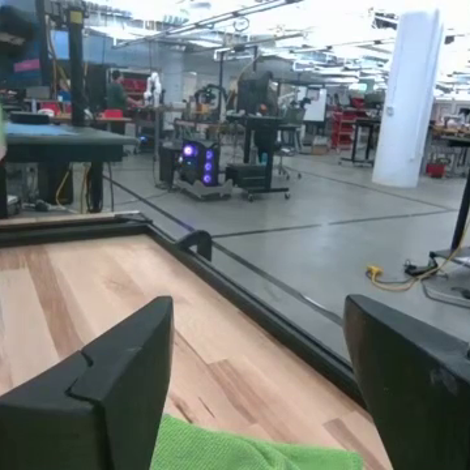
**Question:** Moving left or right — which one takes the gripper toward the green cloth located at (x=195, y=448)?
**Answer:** Left.

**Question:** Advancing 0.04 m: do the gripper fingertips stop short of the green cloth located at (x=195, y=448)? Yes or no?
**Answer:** Yes.

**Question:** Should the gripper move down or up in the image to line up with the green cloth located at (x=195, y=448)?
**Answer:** Down.

